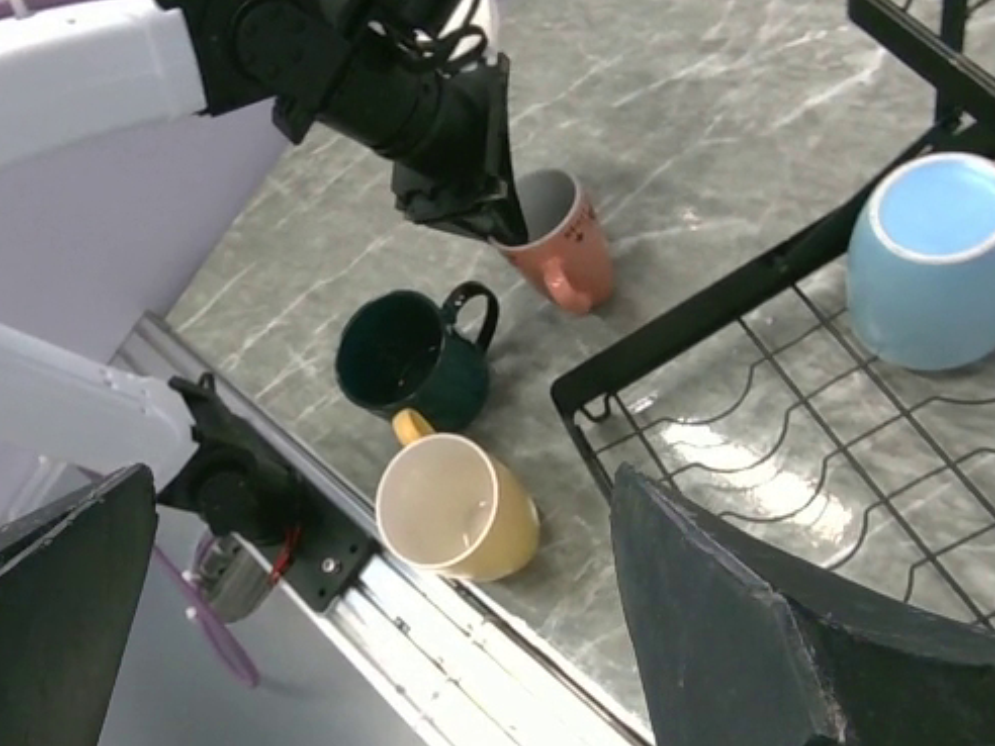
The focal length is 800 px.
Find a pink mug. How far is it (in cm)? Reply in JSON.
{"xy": [563, 261], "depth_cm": 51.3}
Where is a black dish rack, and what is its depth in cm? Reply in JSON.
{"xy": [890, 474], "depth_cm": 44.4}
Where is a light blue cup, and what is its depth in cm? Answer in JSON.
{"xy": [945, 233], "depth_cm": 35.5}
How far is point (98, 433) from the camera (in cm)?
46.5
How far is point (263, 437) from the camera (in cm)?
68.8
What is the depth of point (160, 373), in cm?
78.2
